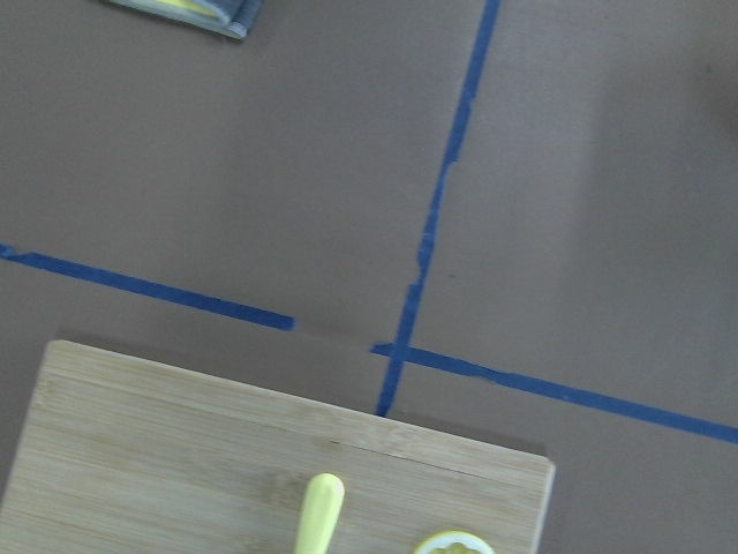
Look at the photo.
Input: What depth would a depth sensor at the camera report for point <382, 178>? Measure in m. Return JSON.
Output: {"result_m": 0.361}
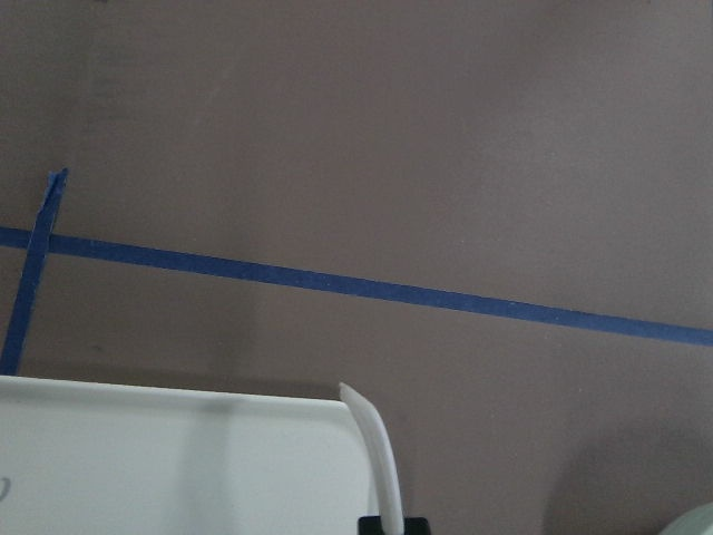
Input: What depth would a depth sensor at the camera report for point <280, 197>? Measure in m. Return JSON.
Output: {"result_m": 0.291}
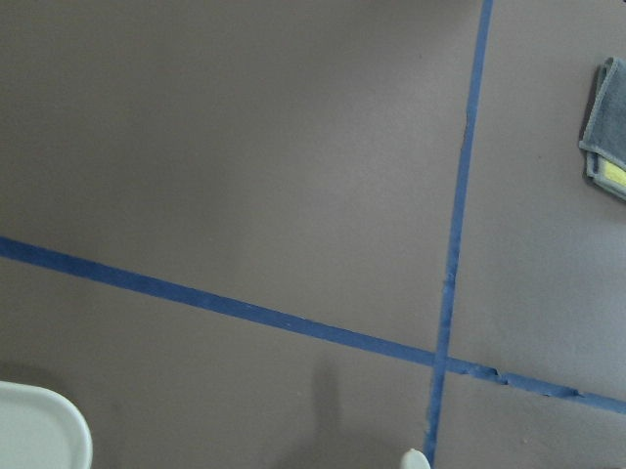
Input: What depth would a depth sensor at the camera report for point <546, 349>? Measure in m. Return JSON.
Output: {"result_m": 0.363}
